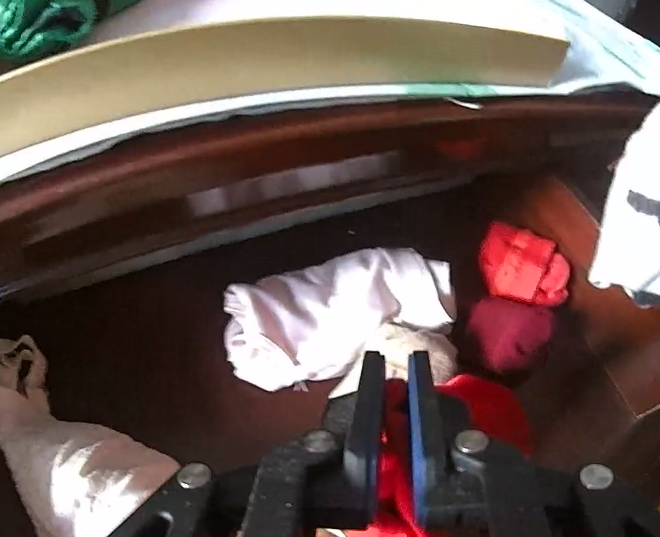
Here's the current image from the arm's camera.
Checking: how far is the bright red roll at (523, 269) from my camera right now? (Unit: cm)

Depth: 26.6 centimetres.

which is deeper pixel (493, 80) or the dark wooden drawer at (643, 357)

The dark wooden drawer at (643, 357) is further.

Let me know the depth of the dark red roll at (505, 335). (Unit: cm)

23.8 centimetres, roughly.

Work out how far the white garment at (336, 313) is from the camera's viewpoint. (Unit: cm)

Roughly 24.8 centimetres from the viewpoint.

Distance, the dark red roll at (505, 335) to the dark wooden drawer at (643, 357)? (Unit: cm)

It comes to 12.1 centimetres.

Is the shallow cream tray at (250, 67) nearer to the point the photo was taken from than pixel (441, 100)? Reply YES or NO.

YES.

Measure the shallow cream tray at (250, 67) to the white garment at (336, 313), straight line. (Unit: cm)

About 15.6 centimetres.

